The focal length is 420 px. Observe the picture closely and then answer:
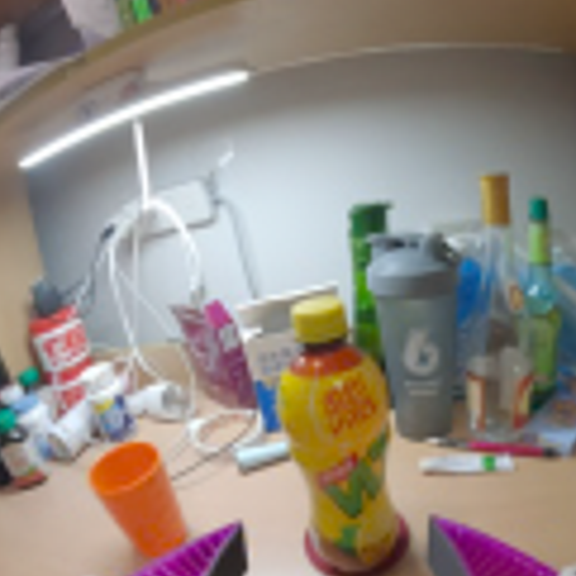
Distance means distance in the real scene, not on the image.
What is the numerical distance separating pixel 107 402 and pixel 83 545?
0.693 feet

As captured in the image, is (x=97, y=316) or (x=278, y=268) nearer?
(x=278, y=268)

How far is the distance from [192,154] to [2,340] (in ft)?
1.515

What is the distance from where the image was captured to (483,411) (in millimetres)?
380

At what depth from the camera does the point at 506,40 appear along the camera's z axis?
422 millimetres

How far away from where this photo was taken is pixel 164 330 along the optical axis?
810 millimetres

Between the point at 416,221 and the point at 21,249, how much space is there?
702 millimetres

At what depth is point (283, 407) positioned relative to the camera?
225mm

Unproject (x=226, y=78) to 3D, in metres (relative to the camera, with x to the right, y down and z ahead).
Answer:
(-0.068, -0.219, 0.388)

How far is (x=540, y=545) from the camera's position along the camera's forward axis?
241mm

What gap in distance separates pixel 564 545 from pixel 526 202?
514 millimetres

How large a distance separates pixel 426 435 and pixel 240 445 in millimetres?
213

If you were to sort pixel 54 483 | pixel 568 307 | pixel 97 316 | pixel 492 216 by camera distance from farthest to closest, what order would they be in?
pixel 97 316 > pixel 54 483 > pixel 568 307 > pixel 492 216

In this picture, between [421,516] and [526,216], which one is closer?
[421,516]

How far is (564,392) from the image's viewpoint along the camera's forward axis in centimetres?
41.4

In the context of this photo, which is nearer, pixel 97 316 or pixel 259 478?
pixel 259 478

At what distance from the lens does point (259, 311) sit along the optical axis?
47.2 cm

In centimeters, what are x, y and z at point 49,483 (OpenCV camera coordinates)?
(-34.9, 25.3, 46.9)

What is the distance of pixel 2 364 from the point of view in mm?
591

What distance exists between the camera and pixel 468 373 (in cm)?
39.7

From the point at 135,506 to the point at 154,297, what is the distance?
1.792 ft

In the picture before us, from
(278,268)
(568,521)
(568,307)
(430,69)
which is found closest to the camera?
(568,521)

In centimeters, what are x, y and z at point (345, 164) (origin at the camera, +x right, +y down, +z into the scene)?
(8.6, -20.0, 64.1)
